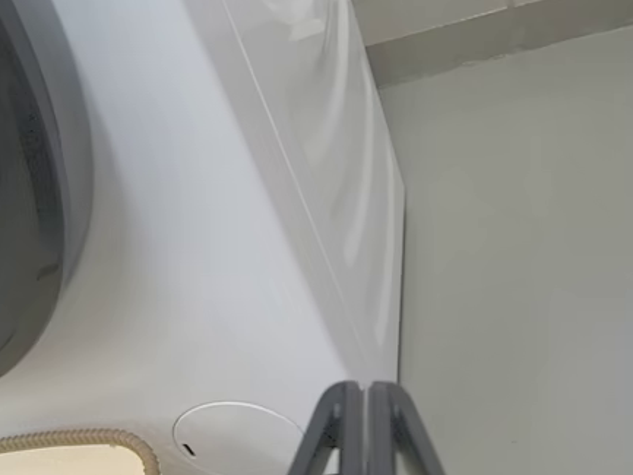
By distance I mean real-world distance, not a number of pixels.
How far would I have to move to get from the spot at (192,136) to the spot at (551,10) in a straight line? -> 0.767 metres
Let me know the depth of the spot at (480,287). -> 0.688 metres
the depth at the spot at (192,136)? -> 0.379 metres
